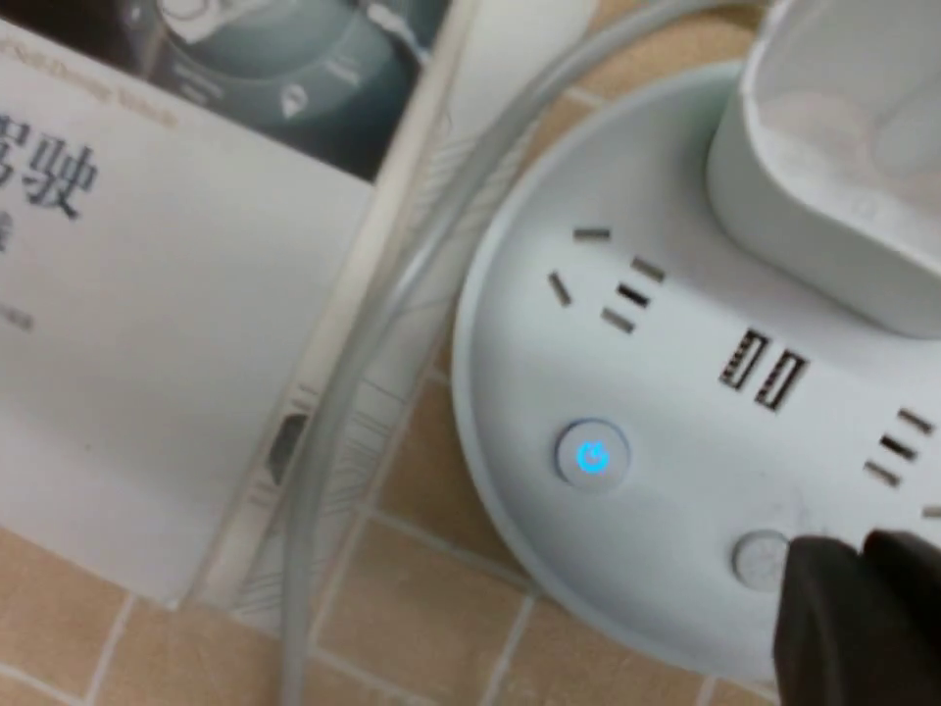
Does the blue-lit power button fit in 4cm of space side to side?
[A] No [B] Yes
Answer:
[B] Yes
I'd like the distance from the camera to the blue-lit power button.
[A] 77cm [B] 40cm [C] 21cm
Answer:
[C] 21cm
